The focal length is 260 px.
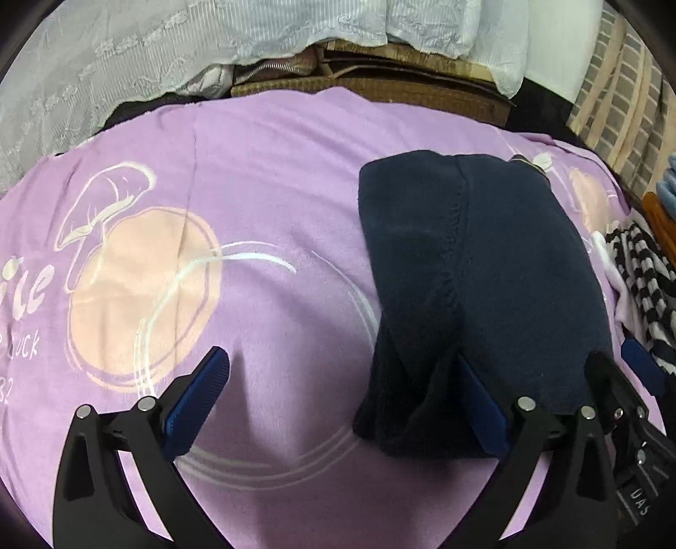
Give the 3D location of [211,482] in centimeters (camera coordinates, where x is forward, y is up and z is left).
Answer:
(8.1, -9.4, 5.6)

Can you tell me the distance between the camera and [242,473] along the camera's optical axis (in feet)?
0.286

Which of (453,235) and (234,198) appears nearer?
(453,235)

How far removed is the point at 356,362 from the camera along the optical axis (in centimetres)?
12.7

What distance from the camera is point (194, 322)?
0.133m

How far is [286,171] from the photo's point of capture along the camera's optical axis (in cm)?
21.7

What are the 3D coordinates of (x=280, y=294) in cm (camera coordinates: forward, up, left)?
(14.9, -1.0, 3.1)

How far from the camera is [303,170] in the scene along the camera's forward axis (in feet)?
0.714

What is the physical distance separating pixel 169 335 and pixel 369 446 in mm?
123

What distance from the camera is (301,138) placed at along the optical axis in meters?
0.231

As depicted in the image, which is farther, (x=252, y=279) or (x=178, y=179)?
(x=178, y=179)

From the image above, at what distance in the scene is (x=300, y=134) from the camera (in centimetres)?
23.2

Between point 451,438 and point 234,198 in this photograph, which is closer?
point 451,438

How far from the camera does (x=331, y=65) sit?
1.288 ft

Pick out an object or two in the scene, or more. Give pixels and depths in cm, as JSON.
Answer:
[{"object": "purple blanket", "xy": [270, 177], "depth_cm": 21.2}, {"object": "folded navy garment", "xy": [478, 270], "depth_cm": 11.9}]

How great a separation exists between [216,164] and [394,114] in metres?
0.208

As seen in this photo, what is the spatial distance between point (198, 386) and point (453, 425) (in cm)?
10.2

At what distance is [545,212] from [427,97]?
19.38 inches
